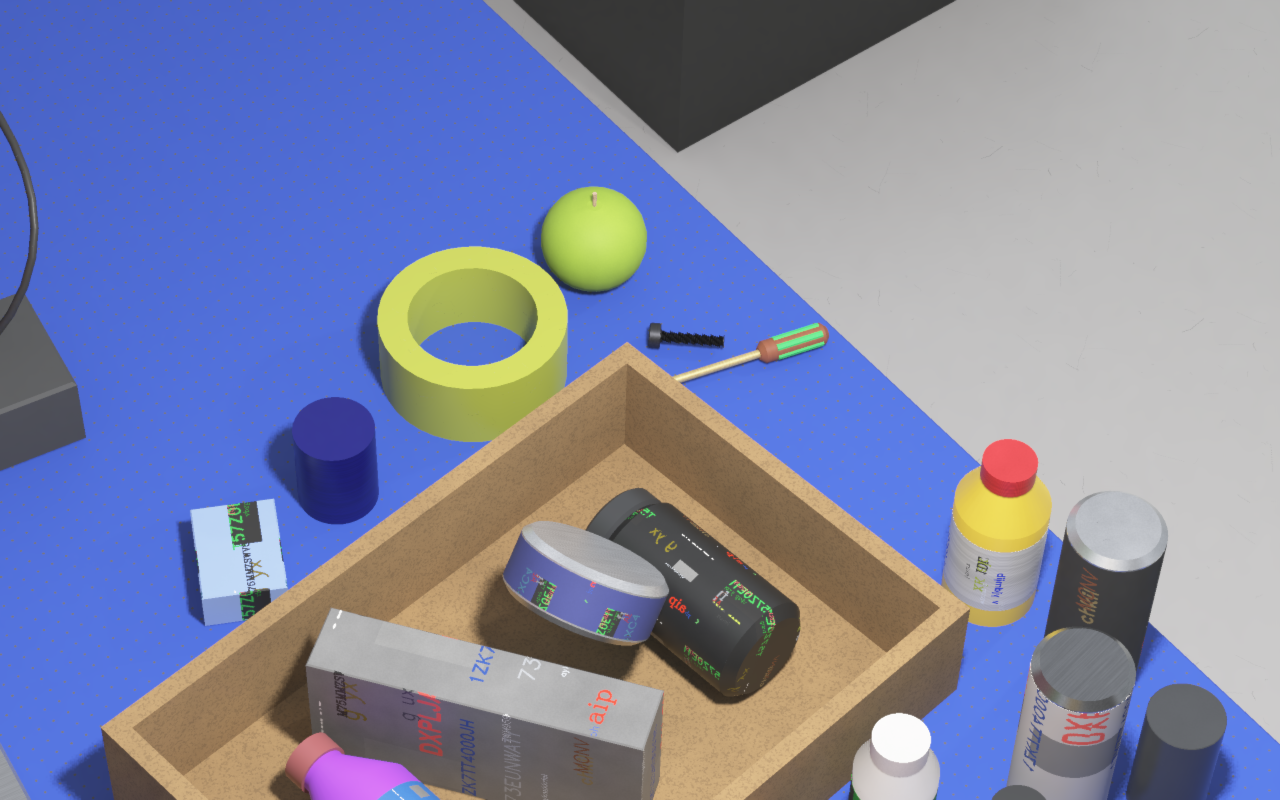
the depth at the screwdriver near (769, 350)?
~1.93 metres

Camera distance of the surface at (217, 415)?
~1.91 metres

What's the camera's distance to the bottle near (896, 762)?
~1.65 metres

